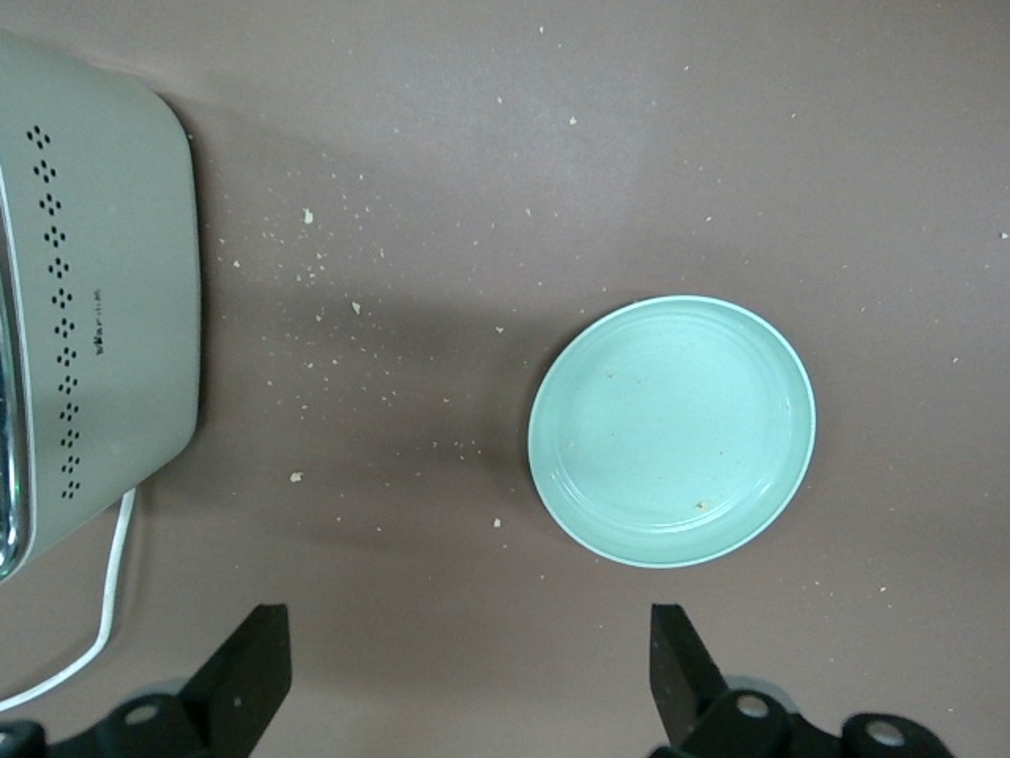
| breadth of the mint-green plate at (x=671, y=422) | 198 mm. |
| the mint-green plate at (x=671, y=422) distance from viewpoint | 437 mm. |
